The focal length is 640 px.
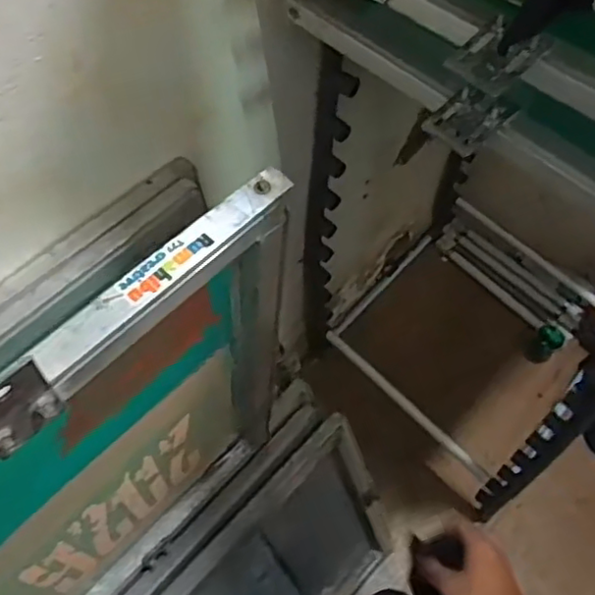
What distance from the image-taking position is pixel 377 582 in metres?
1.36

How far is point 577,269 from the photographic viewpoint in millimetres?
1493

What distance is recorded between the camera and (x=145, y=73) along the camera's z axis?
2.026ft

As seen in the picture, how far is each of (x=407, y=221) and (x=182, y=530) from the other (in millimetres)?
900

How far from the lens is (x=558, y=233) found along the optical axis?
1465 millimetres

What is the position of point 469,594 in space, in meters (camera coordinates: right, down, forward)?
(0.163, 0.275, 0.623)

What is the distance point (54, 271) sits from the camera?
0.66m

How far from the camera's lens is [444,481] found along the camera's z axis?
4.768ft

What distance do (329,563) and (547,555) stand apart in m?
0.59

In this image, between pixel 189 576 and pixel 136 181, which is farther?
pixel 189 576

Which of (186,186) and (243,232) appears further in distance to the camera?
(186,186)

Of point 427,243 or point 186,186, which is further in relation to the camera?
point 427,243

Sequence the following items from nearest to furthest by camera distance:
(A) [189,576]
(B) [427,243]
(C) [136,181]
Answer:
(C) [136,181], (A) [189,576], (B) [427,243]

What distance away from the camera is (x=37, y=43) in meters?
0.51

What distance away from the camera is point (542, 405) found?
1.61 m

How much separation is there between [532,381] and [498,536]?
430 millimetres

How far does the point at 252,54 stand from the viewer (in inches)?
28.43

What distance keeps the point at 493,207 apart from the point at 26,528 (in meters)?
1.30

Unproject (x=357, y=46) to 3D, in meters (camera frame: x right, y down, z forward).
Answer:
(0.060, -0.246, 0.603)

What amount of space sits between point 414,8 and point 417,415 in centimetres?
96.7

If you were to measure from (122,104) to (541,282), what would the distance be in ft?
4.14

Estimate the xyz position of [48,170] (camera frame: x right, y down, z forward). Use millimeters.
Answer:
(-237, -124, 603)

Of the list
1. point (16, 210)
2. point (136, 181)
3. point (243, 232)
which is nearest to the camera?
point (243, 232)
